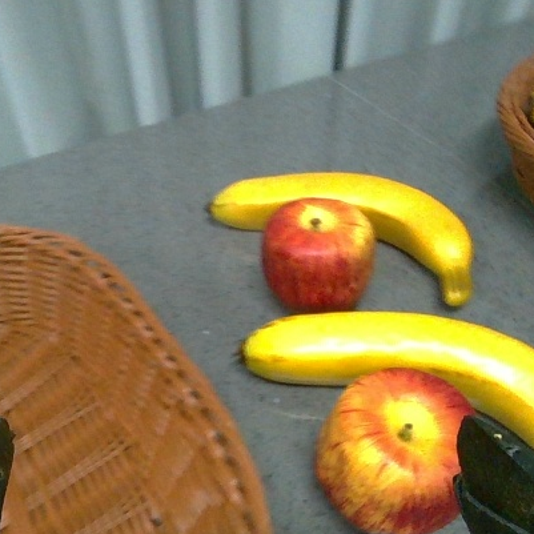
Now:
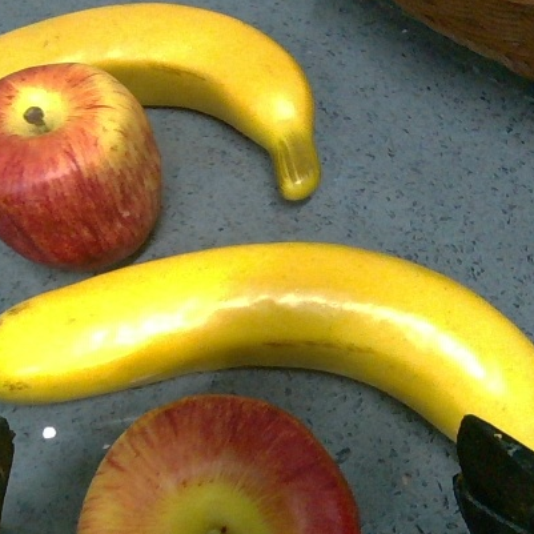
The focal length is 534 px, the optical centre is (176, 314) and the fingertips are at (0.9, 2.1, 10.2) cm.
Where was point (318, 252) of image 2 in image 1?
[472, 327]
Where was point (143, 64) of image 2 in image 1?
[366, 209]
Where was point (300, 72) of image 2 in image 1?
[466, 233]
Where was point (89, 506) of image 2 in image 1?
[346, 398]
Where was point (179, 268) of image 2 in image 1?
[385, 317]
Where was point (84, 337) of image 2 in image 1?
[324, 341]
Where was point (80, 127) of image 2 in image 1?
[344, 232]
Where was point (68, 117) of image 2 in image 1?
[336, 226]
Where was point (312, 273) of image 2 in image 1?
[467, 336]
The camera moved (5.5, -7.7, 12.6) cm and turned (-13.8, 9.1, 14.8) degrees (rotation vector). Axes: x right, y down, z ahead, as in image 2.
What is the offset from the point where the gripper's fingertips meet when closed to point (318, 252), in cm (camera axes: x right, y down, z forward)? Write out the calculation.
Match in image 1: (472, 327)
Lens distortion: small
Without the rotation = (472, 327) rotated by (13.8, -9.1, -14.8) degrees = (356, 137)
Disparity in y = 137 - 252 = -115 px
Pixels from centre = 137 - 314 = -177 px
Depth = (focal length · move down - pixels from centre · move ahead) / disparity = (534 · (-7.7) - (-177) · 12.6) / (-115) = (-4111.8 - (-2230.2)) / (-115) = -1881.6 / (-115) = 16.4 cm
Right of the camera = (x - centre x) · depth / focal length = (318 - 176) · 16.4 / 534 = 4.4 cm
Down from the camera = (y - centre y) · depth / focal length = (252 - 314) · 16.4 / 534 = -1.9 cm
Offset = (right, down, depth) - fingertips = (4.4, -1.9, 16.4) - (0.9, 2.1, 10.2) = (3.5, -4.0, 6.2) cm
Between the fingers? no
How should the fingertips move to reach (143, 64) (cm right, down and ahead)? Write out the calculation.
Match in image 1: (366, 209)
Lens distortion: small
Without the rotation = (366, 209) rotated by (13.8, -9.1, -14.8) degrees = (237, 36)
Disparity in x = 237 - 143 = 94 px
Pixels from centre = 237 - 176 = 61 px
Depth = (focal length · move right - pixels from centre · move ahead) / disparity = (534 · 5.5 - 61 · 12.6) / 94 = (2937 - 768.6) / 94 = 2168.4 / 94 = 23.1 cm
Right of the camera = (x - centre x) · depth / focal length = (143 - 176) · 23.1 / 534 = -1.4 cm
Down from the camera = (y - centre y) · depth / focal length = (64 - 314) · 23.1 / 534 = -10.8 cm
Offset = (right, down, depth) - fingertips = (-1.4, -10.8, 23.1) - (0.9, 2.1, 10.2) = (-2.3, -12.9, 12.9) cm
Between the fingers? no
